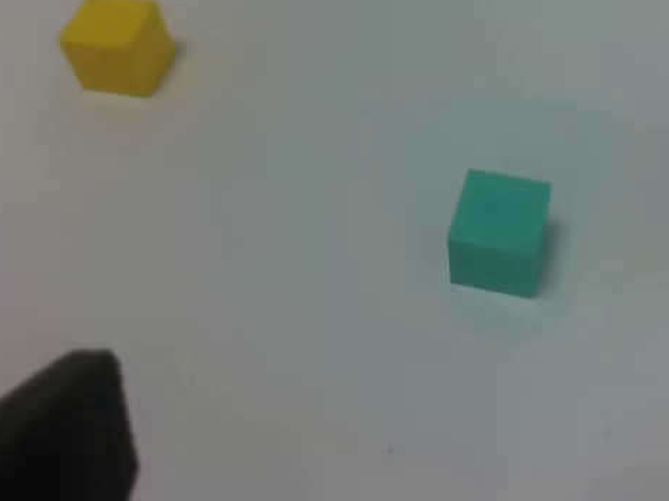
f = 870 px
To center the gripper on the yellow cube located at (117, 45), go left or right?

Left.

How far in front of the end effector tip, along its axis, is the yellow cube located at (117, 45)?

14.6 inches.

